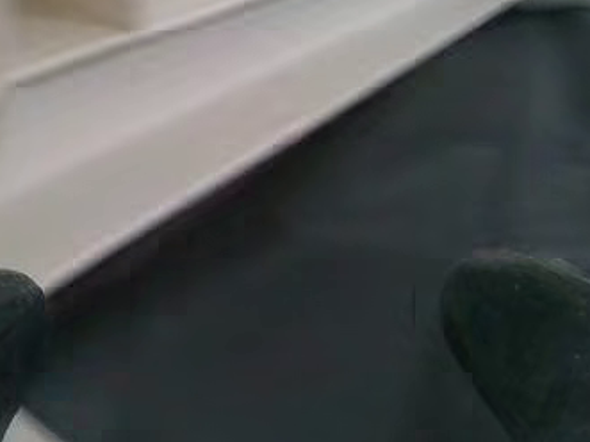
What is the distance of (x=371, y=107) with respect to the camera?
9.92 inches

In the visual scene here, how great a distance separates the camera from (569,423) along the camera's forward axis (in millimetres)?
79

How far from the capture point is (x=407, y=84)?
27.4 cm

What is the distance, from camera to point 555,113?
0.279m

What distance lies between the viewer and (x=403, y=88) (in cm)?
27.0

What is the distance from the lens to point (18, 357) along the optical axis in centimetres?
8.7

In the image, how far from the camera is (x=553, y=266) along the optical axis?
0.292 feet

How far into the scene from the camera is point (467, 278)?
0.100 meters

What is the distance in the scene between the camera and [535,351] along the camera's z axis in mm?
86
